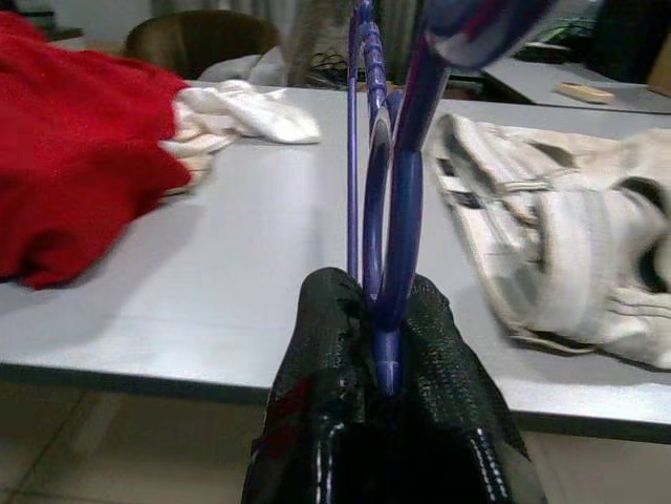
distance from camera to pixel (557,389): 22.4 centimetres
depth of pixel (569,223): 24.5 centimetres
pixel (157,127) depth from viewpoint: 34.2 centimetres
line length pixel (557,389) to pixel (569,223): 9.4 centimetres
